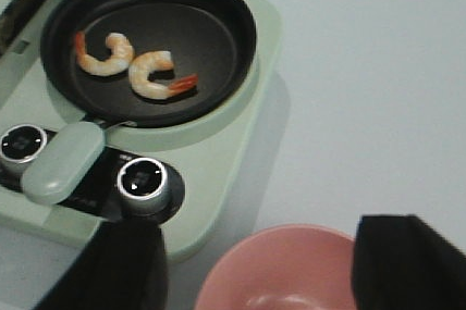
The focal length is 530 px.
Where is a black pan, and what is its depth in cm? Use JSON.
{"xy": [179, 10], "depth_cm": 46.7}
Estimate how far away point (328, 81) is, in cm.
49.9
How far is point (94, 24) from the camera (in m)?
0.45
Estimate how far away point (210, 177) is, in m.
0.36
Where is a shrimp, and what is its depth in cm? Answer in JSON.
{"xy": [152, 61], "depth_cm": 41.6}
